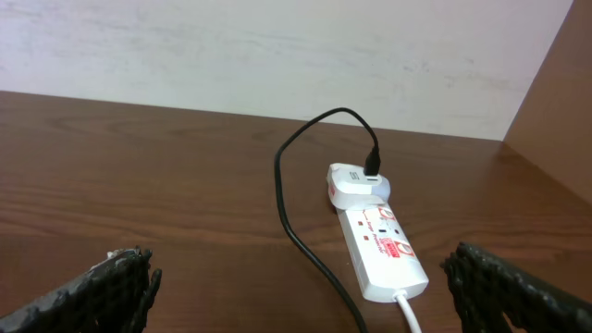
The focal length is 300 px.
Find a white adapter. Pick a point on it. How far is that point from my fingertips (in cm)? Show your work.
Where the fingertips would meet: at (292, 275), depth ≈ 9.5 cm
White adapter: at (393, 280), depth ≈ 26.7 cm
Ahead = object depth - fingertip depth = 26.7 - 9.5 = 17.2 cm
Right of the fingertips ≈ 9.0 cm
Down from the fingertips ≈ 6.9 cm
Total distance = √(ahead² + right² + down²) = √(17.2² + 9.0² + 6.9²) = 20.6 cm
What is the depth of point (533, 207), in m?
0.448
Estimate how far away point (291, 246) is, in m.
0.317
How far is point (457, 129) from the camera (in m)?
0.653
